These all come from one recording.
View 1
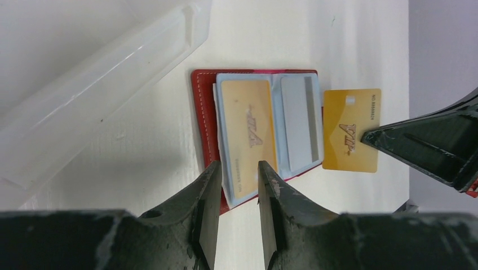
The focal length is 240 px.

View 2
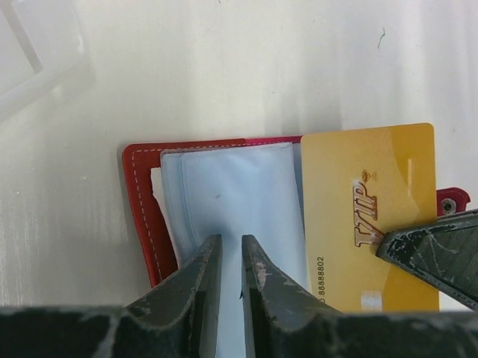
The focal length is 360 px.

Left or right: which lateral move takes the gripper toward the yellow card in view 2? right
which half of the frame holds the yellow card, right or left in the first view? right
